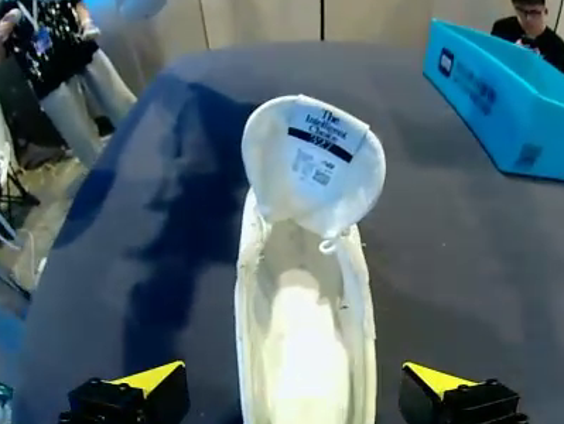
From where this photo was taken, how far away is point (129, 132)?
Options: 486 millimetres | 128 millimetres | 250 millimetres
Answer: 486 millimetres
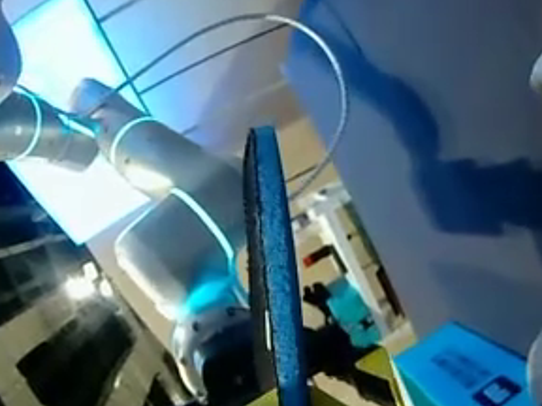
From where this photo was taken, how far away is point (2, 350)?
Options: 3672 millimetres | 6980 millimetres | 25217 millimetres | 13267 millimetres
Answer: 3672 millimetres
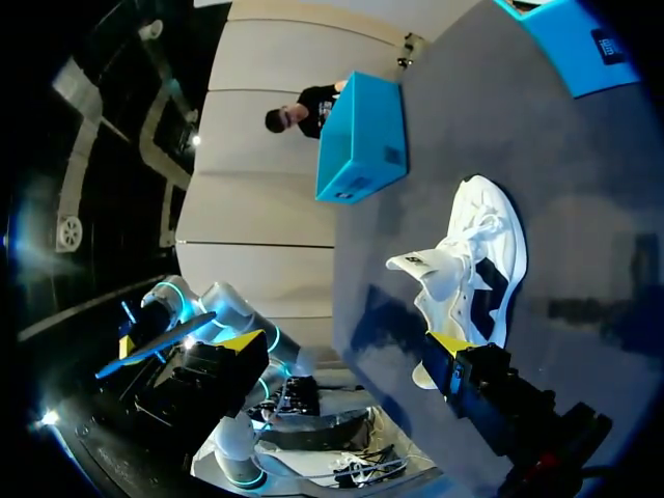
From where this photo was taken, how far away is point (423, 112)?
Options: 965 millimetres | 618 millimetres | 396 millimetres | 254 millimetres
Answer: 396 millimetres
